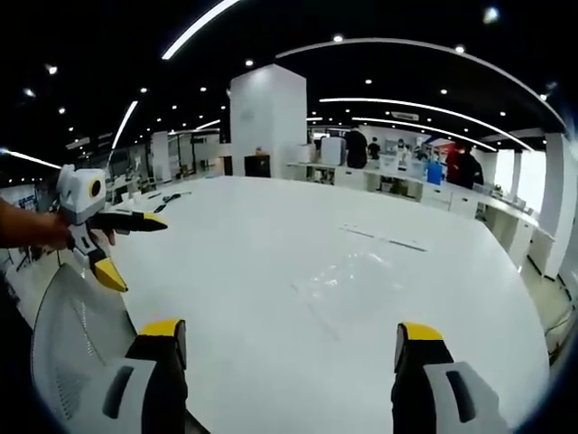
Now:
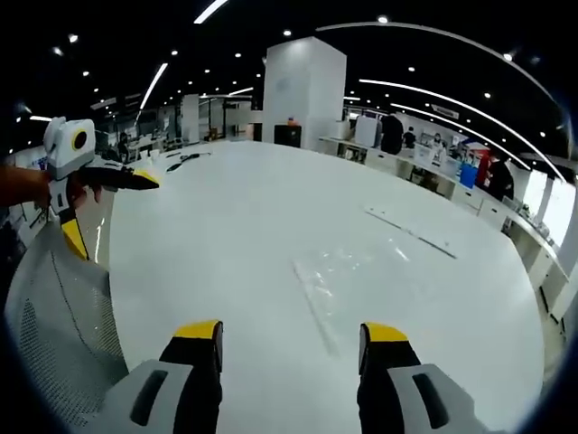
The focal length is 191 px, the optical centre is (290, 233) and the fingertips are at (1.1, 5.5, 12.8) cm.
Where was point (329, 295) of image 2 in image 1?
[327, 301]
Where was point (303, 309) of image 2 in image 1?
[310, 315]
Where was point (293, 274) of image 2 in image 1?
[293, 291]
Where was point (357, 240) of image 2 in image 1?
[339, 255]
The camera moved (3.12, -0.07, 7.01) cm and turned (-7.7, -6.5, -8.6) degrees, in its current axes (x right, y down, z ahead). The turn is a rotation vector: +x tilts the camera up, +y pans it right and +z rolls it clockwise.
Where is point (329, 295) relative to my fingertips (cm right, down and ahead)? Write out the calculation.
Same point in image 1: (327, 301)
Lens distortion: too large to triangulate
Depth by eye ~ 24.9 cm
Right of the camera ~ 5.3 cm
Down from the camera ~ 8.5 cm
From the fingertips = (right, down, depth) - fingertips = (5.3, 8.5, 24.9) - (1.1, 5.5, 12.8) = (4.2, 3.0, 12.1) cm
If I closed now, would that point be between the fingertips? no
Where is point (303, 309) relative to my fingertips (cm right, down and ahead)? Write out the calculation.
Same point in image 1: (310, 315)
Lens distortion: too large to triangulate
Depth by eye ~ 22.7 cm
Right of the camera ~ 1.7 cm
Down from the camera ~ 9.6 cm
From the fingertips = (right, down, depth) - fingertips = (1.7, 9.6, 22.7) - (1.1, 5.5, 12.8) = (0.6, 4.1, 9.9) cm
If I closed now, would that point be between the fingertips? no
